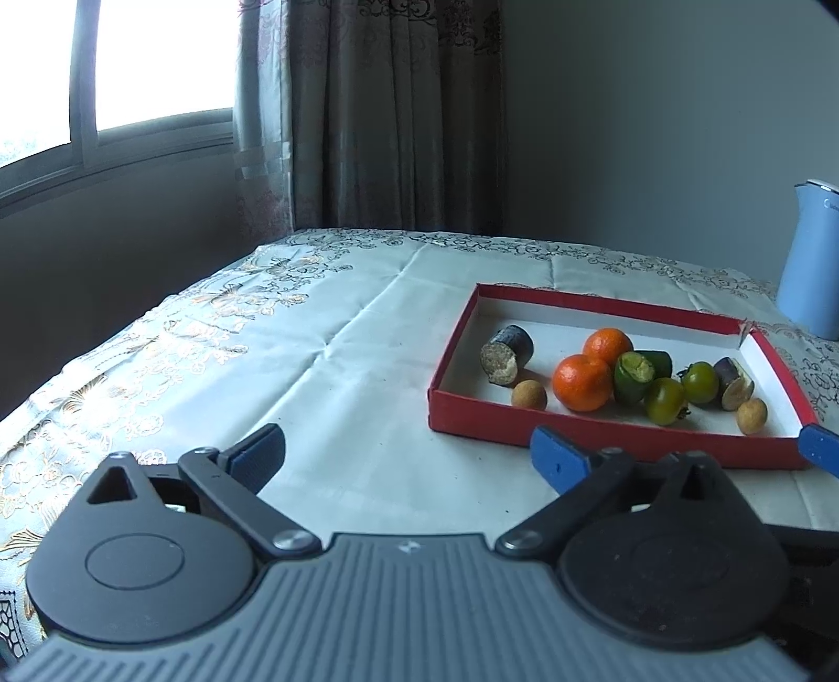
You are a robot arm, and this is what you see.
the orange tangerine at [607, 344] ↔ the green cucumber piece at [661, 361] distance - 5 cm
